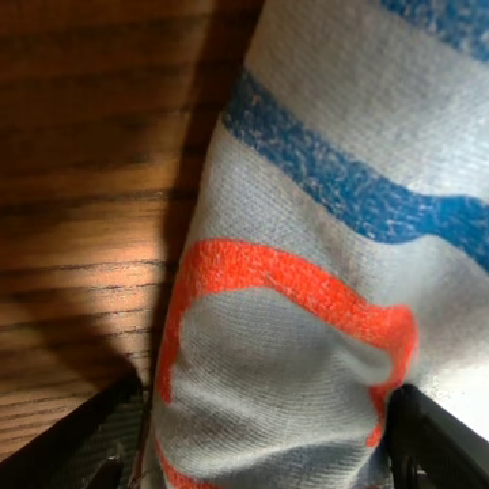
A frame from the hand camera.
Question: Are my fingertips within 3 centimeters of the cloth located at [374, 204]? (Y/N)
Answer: N.

